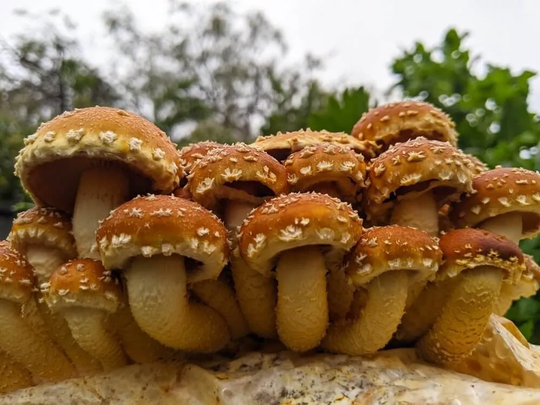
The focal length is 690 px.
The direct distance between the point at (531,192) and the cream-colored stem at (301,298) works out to 12.8 cm.
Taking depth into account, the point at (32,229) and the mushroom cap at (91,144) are 6.8 cm apart.
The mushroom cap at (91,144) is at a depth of 30.9 cm.
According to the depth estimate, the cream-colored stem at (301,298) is 32.5 cm from the camera.
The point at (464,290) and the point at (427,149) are 7.1 cm apart.
